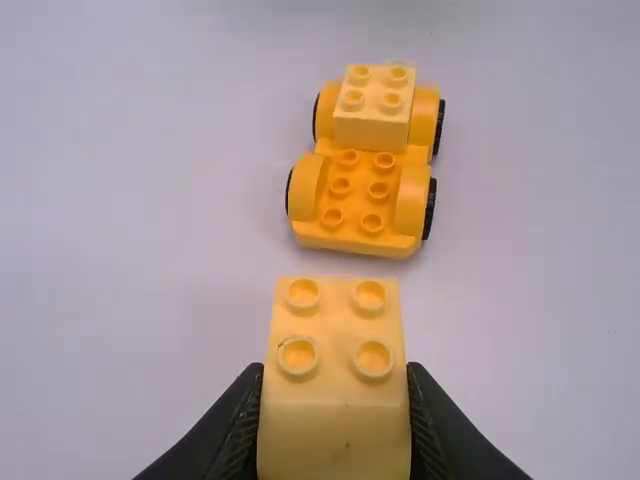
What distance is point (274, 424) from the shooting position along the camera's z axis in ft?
0.27

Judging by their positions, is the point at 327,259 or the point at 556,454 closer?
the point at 556,454

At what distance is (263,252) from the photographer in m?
0.18

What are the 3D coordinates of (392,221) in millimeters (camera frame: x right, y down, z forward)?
(25, -9, 154)

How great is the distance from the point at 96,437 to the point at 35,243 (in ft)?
0.35

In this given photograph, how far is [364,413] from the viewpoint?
0.08 meters

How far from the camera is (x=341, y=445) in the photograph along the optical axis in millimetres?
81

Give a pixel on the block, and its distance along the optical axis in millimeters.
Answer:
(337,371), 87 millimeters

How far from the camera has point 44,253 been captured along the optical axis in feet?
0.62

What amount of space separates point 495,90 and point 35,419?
267mm

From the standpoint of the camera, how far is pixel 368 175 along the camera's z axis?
16.6 cm

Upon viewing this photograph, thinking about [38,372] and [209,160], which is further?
[209,160]

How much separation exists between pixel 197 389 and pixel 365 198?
0.10 meters

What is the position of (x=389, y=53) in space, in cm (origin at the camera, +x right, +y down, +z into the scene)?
(3.8, -11.8, 24.1)

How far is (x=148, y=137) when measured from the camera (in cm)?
22.4

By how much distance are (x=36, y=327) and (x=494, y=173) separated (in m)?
0.22

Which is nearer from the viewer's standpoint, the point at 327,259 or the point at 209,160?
the point at 327,259

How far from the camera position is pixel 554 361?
0.14 meters
